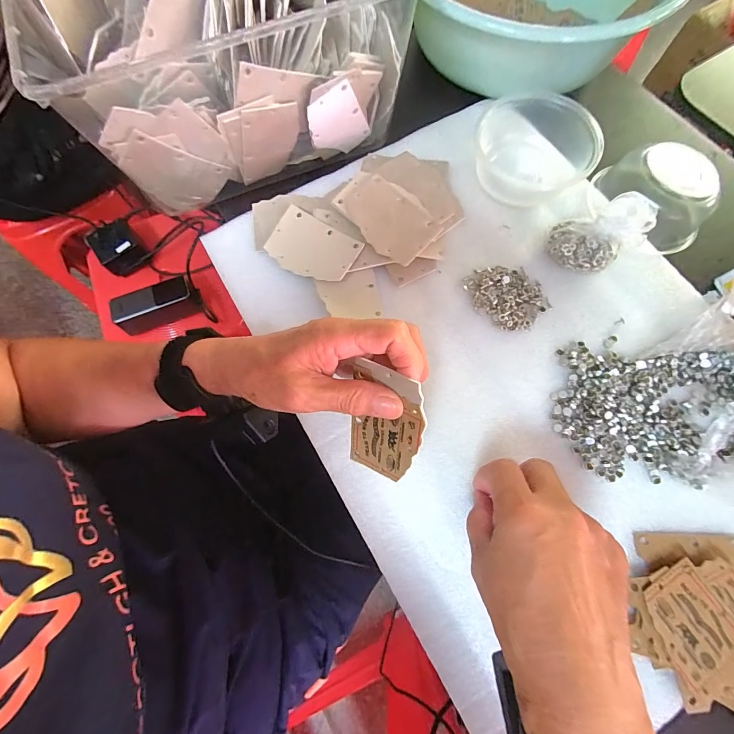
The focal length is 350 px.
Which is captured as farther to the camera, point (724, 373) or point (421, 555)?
point (724, 373)

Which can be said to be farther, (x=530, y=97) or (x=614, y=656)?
(x=530, y=97)

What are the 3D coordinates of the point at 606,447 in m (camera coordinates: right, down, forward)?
(0.190, 0.064, 0.279)

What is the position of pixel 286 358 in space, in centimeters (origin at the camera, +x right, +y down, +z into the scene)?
(-4.9, -0.5, 21.1)

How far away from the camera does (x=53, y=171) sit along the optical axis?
675 mm

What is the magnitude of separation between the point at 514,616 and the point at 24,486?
262mm

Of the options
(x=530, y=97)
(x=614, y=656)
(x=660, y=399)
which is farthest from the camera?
(x=530, y=97)

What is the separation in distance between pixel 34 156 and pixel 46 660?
2.808 ft

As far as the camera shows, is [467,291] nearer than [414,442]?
No

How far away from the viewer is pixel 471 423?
0.291 meters

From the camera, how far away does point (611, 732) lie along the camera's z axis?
14.3 cm

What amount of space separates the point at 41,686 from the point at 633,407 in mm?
400

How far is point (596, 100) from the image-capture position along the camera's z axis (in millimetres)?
424

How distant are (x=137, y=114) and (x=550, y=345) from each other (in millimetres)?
388

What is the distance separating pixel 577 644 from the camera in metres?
0.160

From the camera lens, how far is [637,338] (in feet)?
1.025

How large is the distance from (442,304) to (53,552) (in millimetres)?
315

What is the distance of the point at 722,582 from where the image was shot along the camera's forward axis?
0.244 meters

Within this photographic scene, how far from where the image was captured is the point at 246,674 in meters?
0.295

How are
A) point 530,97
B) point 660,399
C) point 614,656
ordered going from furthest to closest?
1. point 530,97
2. point 660,399
3. point 614,656

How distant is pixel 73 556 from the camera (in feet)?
0.650

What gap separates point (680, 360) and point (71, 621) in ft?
1.491

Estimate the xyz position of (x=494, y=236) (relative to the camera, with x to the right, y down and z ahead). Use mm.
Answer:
(126, -129, 347)
